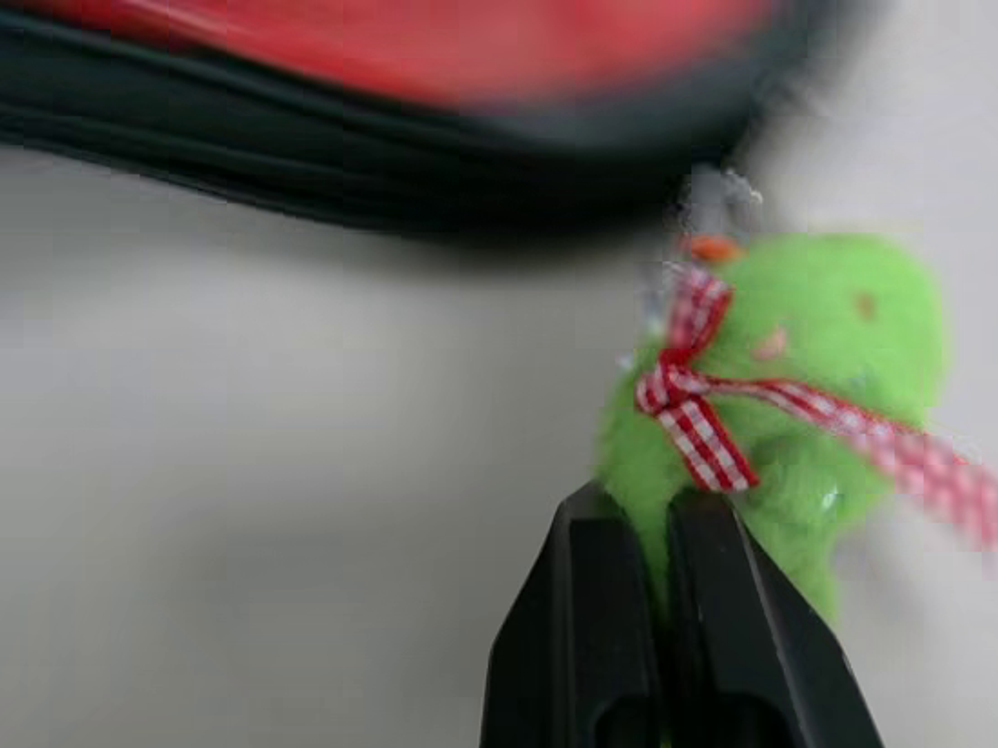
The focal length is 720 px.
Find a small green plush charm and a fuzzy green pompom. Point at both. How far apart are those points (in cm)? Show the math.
Small green plush charm: at (782, 394), depth ≈ 9.3 cm
Fuzzy green pompom: at (848, 309), depth ≈ 10.2 cm
Difference in the image plane ≈ 1.8 cm
Depth difference = 10.2 − 9.3 = 0.9 cm
Straight-line distance = √(difference in the image plane² + depth difference²) = √(1.8² + 0.9²) = 2.0 cm
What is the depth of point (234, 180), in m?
0.117
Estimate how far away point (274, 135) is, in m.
0.115
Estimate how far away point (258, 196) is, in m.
0.119
